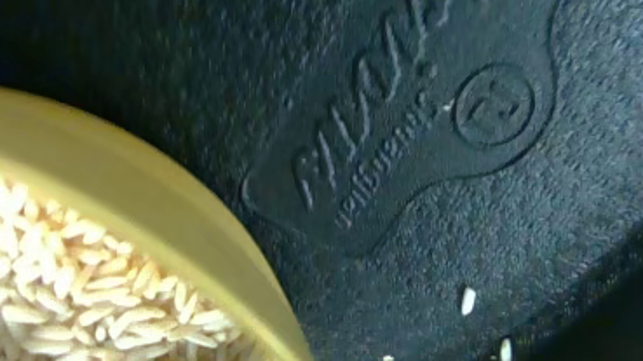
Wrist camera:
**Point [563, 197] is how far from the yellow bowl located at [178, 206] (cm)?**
7.1 cm

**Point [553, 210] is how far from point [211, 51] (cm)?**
6.9 cm

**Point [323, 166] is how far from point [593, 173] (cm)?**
5.1 cm

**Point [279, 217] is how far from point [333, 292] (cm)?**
2.0 cm

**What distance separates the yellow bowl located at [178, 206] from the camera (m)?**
0.086 m

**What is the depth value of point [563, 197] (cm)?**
10.6 cm

